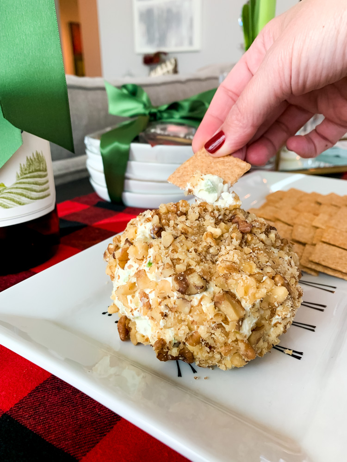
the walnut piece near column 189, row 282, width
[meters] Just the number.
0.017
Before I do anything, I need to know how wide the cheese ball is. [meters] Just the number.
0.105
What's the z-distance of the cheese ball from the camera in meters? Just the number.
0.258
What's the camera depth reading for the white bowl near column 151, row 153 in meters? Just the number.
0.433
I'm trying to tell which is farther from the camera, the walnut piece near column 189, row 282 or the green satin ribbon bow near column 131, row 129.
green satin ribbon bow
